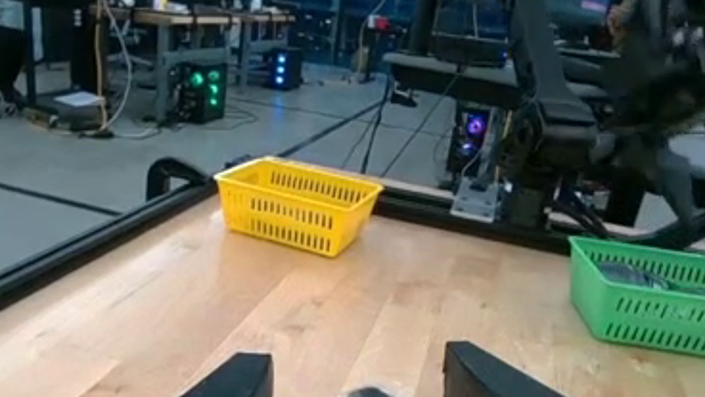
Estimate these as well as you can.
Question: Depth comparison between the surface at x=644, y=6 and the surface at x=525, y=263: which is farther?
Answer: surface at x=525, y=263

Question: Quick one: depth of the surface at x=523, y=4? Report lengths in cm. Digits only.
Answer: 76.5

Question: Taking depth into account, what's the distance between the surface at x=523, y=4 and the surface at x=525, y=263? Report lengths in cm. Digits only.
Answer: 30.7

Question: Taking depth into account, what's the distance between the surface at x=644, y=6 and the surface at x=71, y=175? Report lengths in cm. Digits only.
Answer: 283.8

Question: Has the surface at x=416, y=77 got more than 300 cm of space between it and the camera? Yes or no?
Answer: no

